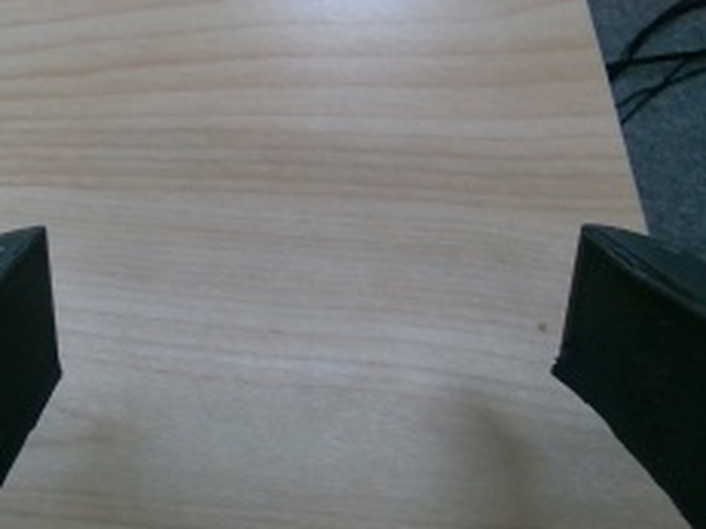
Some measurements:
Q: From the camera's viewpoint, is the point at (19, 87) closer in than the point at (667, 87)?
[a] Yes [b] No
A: a
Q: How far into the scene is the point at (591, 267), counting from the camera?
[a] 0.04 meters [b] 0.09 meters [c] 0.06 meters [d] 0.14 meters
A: b
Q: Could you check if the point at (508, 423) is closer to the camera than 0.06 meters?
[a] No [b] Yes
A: a
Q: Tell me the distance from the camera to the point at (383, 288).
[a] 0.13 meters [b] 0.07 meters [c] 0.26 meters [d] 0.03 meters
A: a
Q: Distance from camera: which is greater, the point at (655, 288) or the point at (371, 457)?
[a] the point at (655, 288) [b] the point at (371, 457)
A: b
